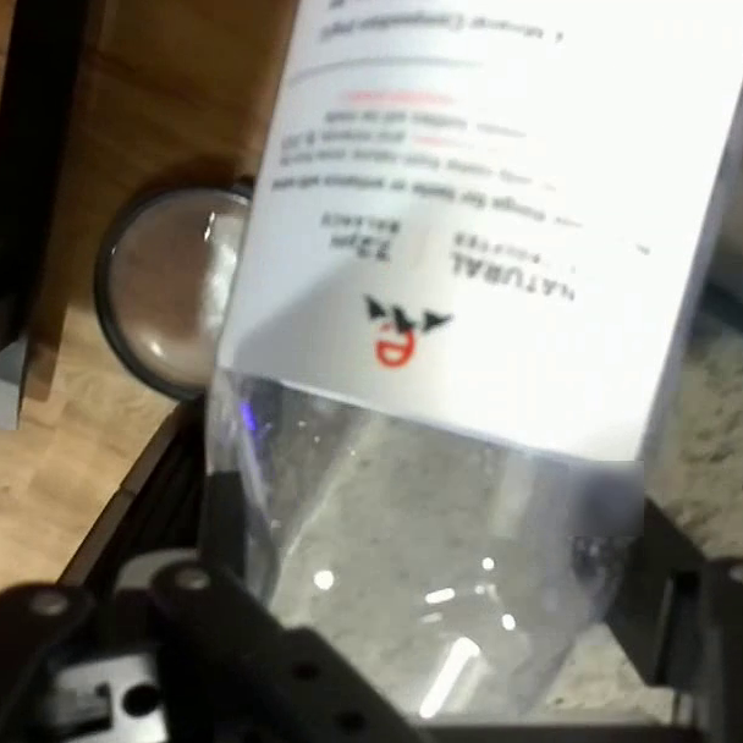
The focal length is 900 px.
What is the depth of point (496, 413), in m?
0.13
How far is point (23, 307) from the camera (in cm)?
116.4
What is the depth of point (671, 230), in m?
0.13
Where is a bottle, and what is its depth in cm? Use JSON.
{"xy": [505, 136], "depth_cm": 12.6}
